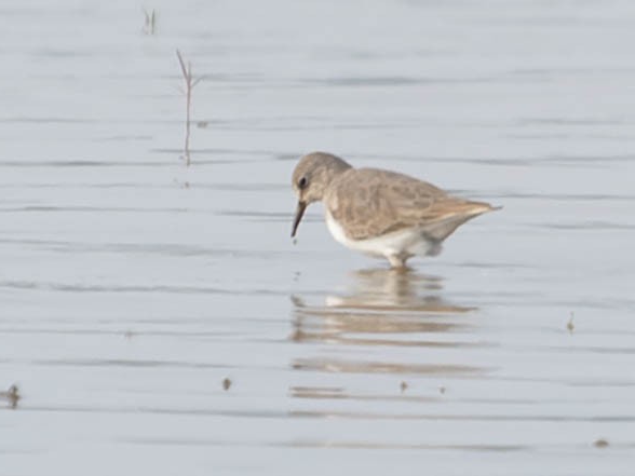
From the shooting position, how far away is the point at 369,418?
9632 mm

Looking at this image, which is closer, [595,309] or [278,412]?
[278,412]

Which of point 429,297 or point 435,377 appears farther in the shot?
point 429,297

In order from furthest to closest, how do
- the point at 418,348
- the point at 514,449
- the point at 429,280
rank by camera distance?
the point at 429,280
the point at 418,348
the point at 514,449

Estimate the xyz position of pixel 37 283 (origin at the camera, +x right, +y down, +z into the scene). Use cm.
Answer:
(-149, 24, 1305)

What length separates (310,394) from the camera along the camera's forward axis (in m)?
10.1

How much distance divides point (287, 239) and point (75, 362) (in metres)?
4.33

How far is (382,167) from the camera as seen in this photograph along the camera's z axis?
1761 centimetres

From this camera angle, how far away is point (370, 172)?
14694mm

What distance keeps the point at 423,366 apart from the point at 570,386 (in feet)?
2.56

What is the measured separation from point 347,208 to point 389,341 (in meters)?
2.97

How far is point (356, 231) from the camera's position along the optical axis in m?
14.1

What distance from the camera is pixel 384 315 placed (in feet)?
40.4

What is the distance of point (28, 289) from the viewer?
12.8 meters

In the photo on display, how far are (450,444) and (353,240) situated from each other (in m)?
5.01

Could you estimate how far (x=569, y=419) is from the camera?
31.5 feet

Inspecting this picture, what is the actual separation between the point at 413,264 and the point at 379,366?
3.85m

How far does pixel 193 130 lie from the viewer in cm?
1952

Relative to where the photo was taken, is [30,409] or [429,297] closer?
[30,409]

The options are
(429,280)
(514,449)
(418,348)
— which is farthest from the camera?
(429,280)

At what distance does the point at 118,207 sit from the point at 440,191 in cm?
270

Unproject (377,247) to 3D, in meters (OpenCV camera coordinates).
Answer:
(0.35, 0.06, 14.15)

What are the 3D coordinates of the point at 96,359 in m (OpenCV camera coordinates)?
(-0.98, 0.54, 10.86)
